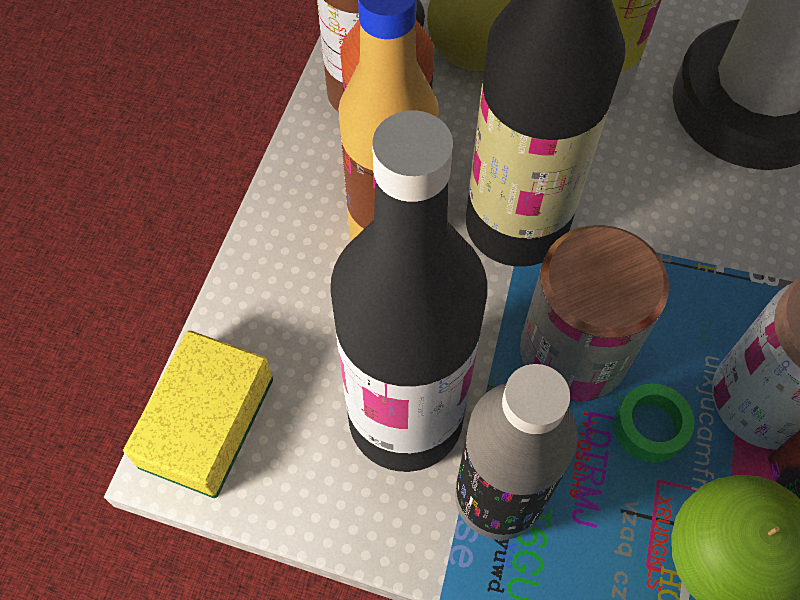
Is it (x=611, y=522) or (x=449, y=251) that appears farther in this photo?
(x=611, y=522)

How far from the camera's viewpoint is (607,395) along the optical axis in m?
0.619

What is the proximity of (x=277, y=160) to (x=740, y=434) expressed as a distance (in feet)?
1.255

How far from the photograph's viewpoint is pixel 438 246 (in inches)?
15.47

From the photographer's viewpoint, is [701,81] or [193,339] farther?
[701,81]

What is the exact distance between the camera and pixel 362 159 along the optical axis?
0.558 metres

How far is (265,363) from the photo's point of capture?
594mm

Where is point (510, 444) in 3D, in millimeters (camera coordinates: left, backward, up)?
(-53, -448, -70)

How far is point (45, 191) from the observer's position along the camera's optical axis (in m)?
1.656

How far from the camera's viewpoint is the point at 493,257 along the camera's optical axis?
2.171 feet

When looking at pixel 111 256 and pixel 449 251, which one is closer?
pixel 449 251

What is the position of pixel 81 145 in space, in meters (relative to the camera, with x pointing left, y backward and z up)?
(0.584, -1.702, 0.283)

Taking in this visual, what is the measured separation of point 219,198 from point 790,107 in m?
1.149

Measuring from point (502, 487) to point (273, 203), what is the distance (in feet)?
1.010

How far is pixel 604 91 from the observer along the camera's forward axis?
19.86 inches

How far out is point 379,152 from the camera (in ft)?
1.125

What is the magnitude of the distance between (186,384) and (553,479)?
9.65 inches
